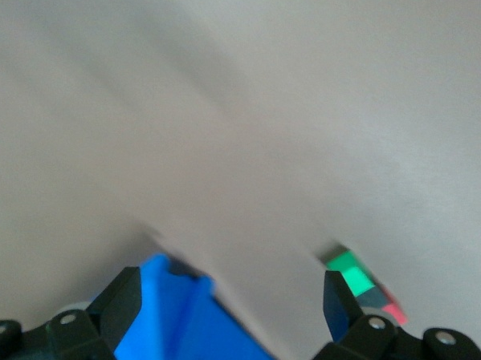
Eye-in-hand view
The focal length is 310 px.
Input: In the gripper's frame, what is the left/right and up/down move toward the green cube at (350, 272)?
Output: 4.8 inches to the right, 2.7 inches down
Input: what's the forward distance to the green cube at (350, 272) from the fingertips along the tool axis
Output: around 7.3 inches
